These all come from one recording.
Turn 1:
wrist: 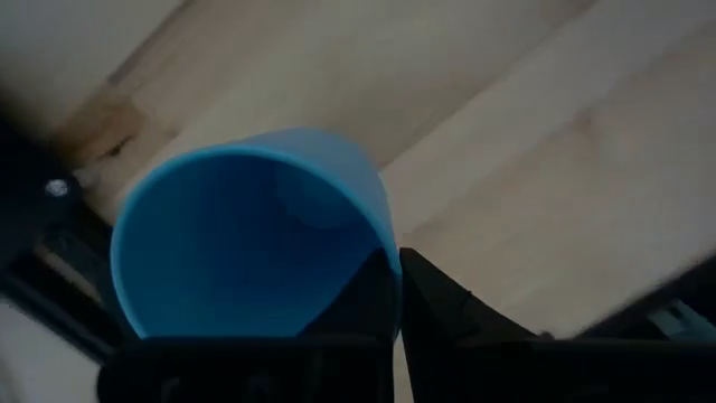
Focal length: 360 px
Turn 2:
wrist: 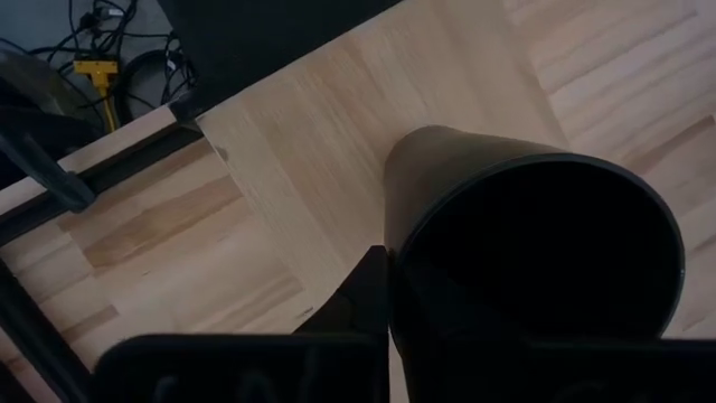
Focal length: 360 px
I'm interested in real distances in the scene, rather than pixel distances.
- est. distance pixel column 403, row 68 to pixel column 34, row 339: 15.5 inches.
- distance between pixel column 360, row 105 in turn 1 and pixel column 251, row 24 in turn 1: 2.9 inches.
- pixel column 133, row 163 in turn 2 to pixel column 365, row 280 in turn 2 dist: 13.0 inches.
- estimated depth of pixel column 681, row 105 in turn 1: 8.8 inches.
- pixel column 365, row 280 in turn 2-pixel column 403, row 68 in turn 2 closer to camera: Pixel column 365, row 280 in turn 2.
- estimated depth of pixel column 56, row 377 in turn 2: 13.0 inches.
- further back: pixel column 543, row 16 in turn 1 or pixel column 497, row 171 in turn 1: Pixel column 497, row 171 in turn 1.
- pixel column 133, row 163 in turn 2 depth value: 13.0 inches.
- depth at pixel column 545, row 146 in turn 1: 9.0 inches.
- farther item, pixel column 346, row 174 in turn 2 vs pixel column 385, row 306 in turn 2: Pixel column 346, row 174 in turn 2.
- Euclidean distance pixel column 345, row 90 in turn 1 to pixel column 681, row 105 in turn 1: 8.2 inches.
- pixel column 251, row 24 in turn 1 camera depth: 7.6 inches.
